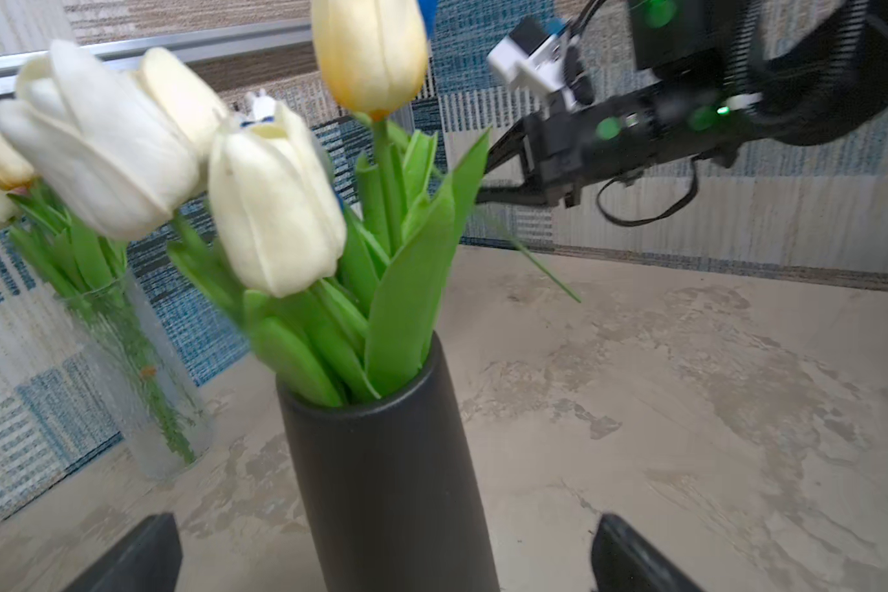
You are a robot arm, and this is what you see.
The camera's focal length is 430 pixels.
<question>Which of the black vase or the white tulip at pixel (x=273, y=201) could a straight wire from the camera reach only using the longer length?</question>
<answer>the black vase</answer>
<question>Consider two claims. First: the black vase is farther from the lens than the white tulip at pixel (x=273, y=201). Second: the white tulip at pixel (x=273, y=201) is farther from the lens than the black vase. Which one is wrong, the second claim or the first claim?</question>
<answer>the second claim</answer>
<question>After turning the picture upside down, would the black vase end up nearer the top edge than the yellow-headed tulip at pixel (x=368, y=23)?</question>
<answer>yes</answer>
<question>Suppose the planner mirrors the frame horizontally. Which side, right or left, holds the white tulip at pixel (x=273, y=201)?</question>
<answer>right</answer>
